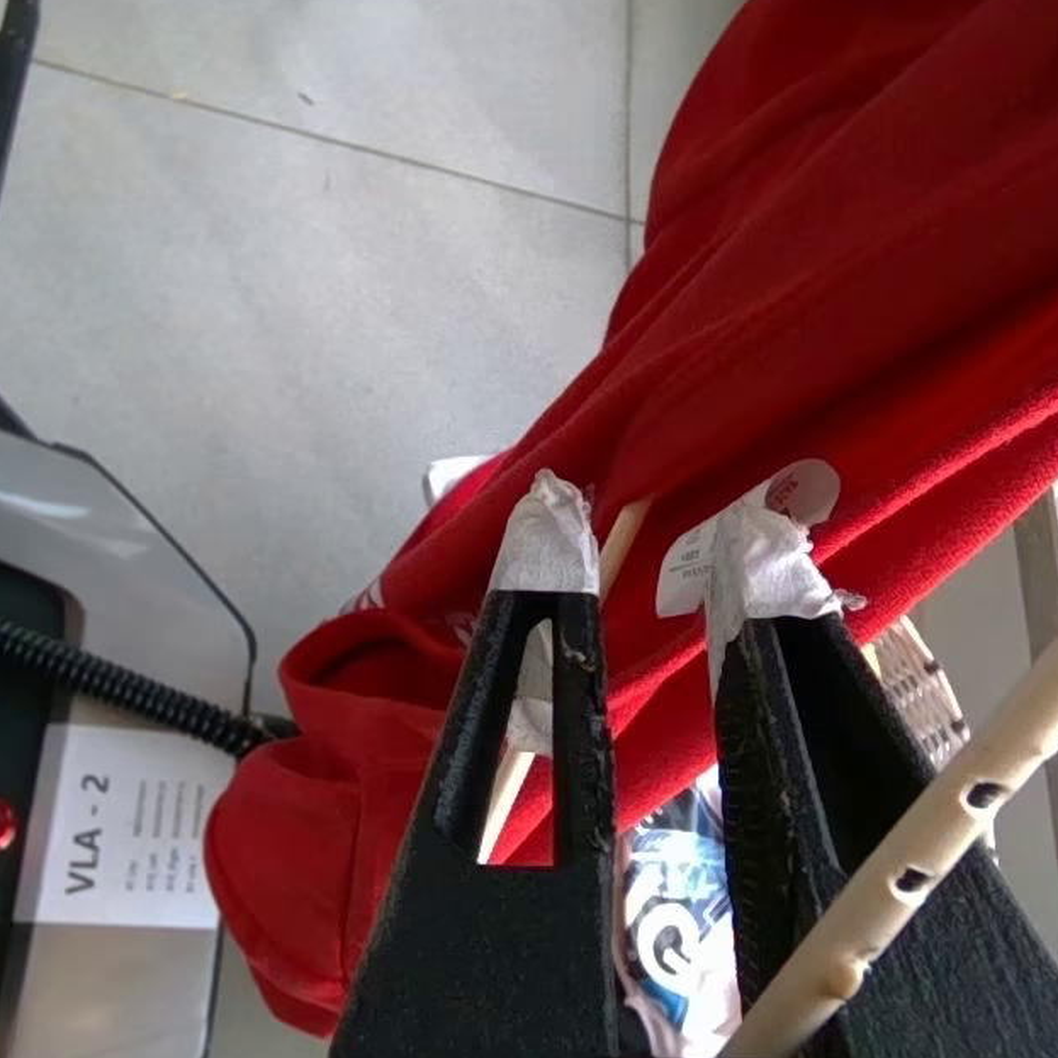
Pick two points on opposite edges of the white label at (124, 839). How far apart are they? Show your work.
Physical size ~ 10.1 cm
Edges: (117, 924), (135, 729)
Size in the image = sqrt((135 - 117)**2 + (924 - 729)**2) = 196 px
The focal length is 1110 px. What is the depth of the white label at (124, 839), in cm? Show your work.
Depth = focal length * physical size / size in the image = 1110 * 10.1 / 196 = 57.2 cm
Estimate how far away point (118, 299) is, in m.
0.967
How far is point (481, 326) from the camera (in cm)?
108.0
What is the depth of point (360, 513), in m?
0.971
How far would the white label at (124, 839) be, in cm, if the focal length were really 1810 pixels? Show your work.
Depth = focal length * physical size / size in the image = 1810 * 10.1 / 196 = 93.3 cm
